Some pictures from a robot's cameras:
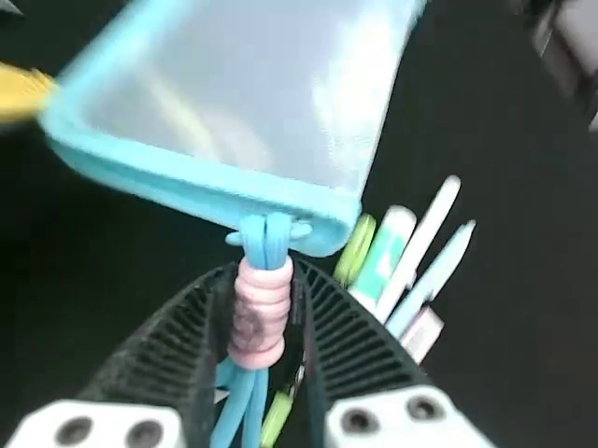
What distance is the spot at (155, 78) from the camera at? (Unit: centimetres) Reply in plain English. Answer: Close to 22.1 centimeters.
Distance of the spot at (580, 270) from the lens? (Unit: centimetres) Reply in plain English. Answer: It's about 33.2 centimeters away.
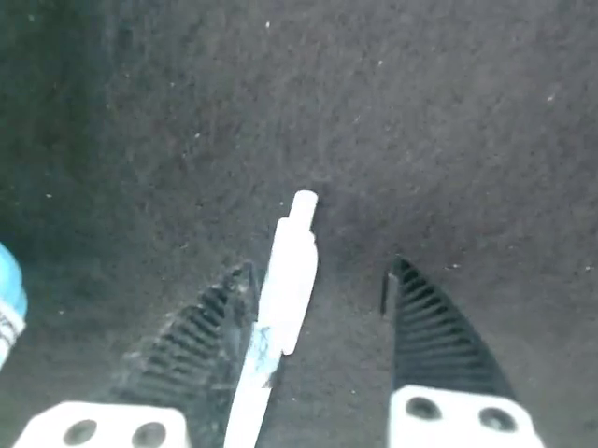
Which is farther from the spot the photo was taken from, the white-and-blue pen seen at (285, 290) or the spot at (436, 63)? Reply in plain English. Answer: I'd go with the white-and-blue pen seen at (285, 290).
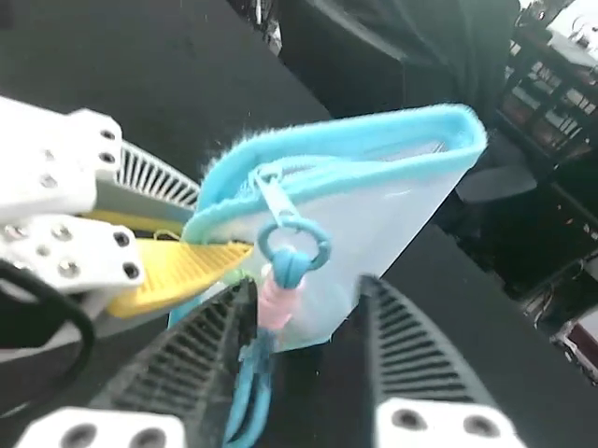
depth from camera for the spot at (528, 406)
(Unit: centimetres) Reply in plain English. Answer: About 37.9 centimeters from the camera.
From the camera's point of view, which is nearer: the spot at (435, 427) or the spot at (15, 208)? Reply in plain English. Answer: Pretty sure it's the spot at (435, 427).
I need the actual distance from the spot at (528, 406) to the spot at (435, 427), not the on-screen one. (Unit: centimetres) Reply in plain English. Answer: Approximately 37.8 centimeters.
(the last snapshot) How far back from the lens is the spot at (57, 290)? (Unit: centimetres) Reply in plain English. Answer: The camera is 11.2 centimeters from the spot at (57, 290).
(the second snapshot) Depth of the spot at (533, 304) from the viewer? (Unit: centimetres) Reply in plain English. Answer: Its depth is about 13.9 centimeters.
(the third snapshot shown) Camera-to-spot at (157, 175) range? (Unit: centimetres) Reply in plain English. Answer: Looks like 18.1 centimeters.
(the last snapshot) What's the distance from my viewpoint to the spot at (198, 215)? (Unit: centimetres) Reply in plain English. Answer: It's about 17.5 centimeters away.
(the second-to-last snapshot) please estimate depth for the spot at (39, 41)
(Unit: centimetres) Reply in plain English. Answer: About 11.2 centimeters from the camera.
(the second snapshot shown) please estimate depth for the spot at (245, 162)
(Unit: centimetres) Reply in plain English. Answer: That's 12.4 centimeters.
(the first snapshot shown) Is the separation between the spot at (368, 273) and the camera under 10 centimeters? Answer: no
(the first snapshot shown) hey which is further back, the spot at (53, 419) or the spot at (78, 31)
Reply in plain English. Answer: The spot at (78, 31), I'd say.
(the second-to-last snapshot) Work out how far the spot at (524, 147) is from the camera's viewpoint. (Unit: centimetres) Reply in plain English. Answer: Maybe 11.7 centimeters.
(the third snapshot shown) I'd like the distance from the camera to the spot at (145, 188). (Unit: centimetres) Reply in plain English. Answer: About 17.4 centimeters.
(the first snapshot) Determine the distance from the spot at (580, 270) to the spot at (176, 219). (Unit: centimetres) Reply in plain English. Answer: They're about 30.8 centimeters apart.
